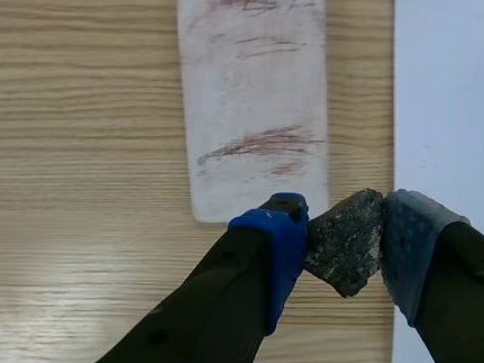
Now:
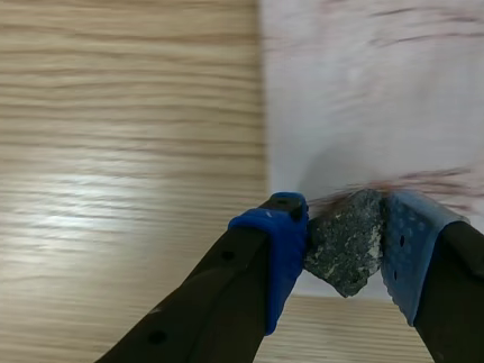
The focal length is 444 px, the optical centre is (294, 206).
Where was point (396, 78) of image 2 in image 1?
[252, 75]
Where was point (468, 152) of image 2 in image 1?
[298, 115]
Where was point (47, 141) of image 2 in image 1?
[50, 133]
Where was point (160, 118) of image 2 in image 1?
[123, 115]
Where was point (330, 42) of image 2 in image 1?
[215, 57]
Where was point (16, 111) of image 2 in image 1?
[32, 115]
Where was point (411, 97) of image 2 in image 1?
[262, 85]
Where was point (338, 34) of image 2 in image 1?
[219, 53]
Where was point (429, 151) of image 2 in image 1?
[276, 116]
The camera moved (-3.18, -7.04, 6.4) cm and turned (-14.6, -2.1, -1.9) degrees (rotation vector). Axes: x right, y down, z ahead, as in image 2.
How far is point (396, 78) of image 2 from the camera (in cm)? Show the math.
Same point in image 1: (252, 75)
Lens distortion: small
Corrected for the turn = (252, 75) rotated by (14.6, 2.1, 1.9) degrees = (271, -62)
Disparity in y = -62 - 78 = -140 px
Pixels from centre = -62 - 206 = -268 px
Depth = (focal length * move down - pixels from centre * move ahead) / disparity = (444 * (-7.04) - (-268) * 6.4) / (-140) = (-3125.76 - (-1715.2)) / (-140) = -1410.56 / (-140) = 10.1 cm
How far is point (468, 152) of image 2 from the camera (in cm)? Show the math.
Same point in image 1: (298, 115)
Lens distortion: small
Corrected for the turn = (298, 115) rotated by (14.6, 2.1, 1.9) degrees = (321, -12)
Disparity in y = -12 - 152 = -164 px
Pixels from centre = -12 - 206 = -218 px
Depth = (focal length * move down - pixels from centre * move ahead) / disparity = (444 * (-7.04) - (-218) * 6.4) / (-164) = (-3125.76 - (-1395.2)) / (-164) = -1730.56 / (-164) = 10.6 cm
